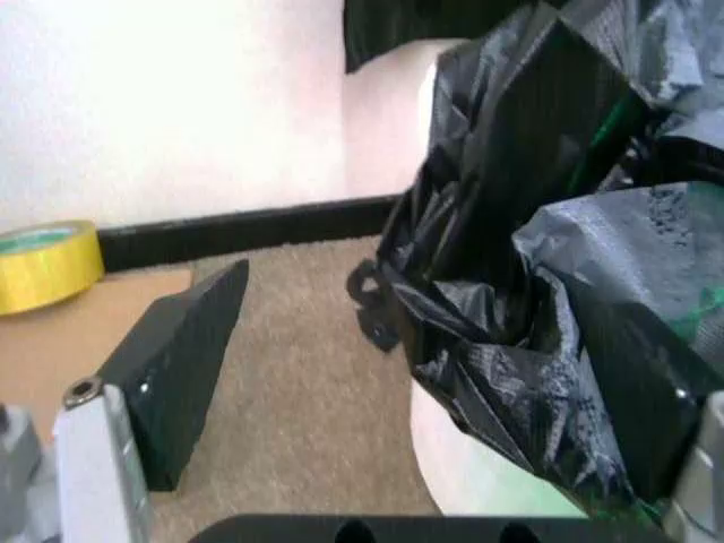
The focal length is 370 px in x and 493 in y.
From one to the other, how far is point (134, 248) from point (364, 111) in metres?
0.36

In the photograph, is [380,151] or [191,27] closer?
[191,27]

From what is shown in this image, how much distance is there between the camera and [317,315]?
492 millimetres

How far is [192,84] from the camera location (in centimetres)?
42.7

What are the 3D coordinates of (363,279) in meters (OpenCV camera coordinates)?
(0.006, 0.007, 0.527)

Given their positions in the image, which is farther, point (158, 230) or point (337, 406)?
point (158, 230)

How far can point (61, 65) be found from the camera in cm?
39.6

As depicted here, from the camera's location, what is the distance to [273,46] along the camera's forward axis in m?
0.42

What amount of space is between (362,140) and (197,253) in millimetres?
277

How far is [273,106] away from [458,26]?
23.5 centimetres

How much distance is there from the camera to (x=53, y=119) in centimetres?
42.2

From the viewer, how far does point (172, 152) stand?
46.7 centimetres

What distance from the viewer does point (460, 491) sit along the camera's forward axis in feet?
0.97

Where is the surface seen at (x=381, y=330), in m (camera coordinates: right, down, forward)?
(0.028, 0.055, 0.471)

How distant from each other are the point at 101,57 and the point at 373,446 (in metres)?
0.43

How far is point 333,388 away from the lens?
42.7cm
